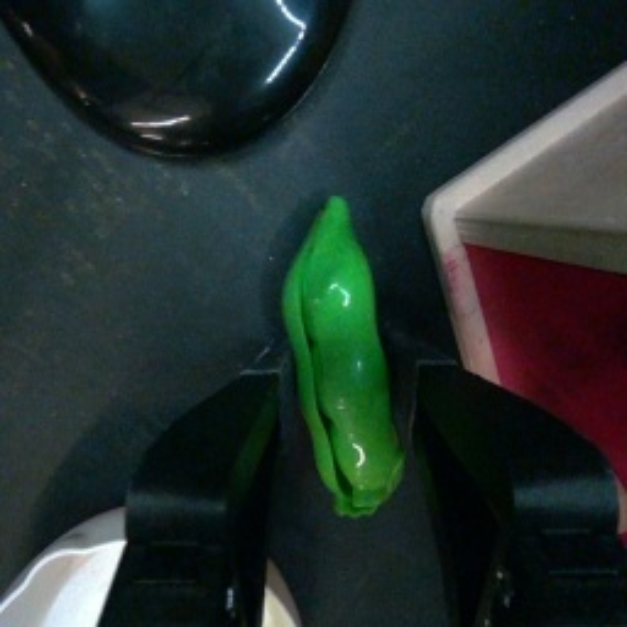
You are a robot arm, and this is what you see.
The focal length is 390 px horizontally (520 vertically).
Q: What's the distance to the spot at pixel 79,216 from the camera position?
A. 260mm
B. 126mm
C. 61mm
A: B. 126mm
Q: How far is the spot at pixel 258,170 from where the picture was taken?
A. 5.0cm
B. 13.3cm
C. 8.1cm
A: B. 13.3cm
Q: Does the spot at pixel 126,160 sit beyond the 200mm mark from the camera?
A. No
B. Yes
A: A. No
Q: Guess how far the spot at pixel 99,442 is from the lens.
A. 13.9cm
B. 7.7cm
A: A. 13.9cm
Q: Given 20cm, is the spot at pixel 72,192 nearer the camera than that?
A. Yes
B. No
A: A. Yes
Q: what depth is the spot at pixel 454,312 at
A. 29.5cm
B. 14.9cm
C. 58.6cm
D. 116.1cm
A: B. 14.9cm
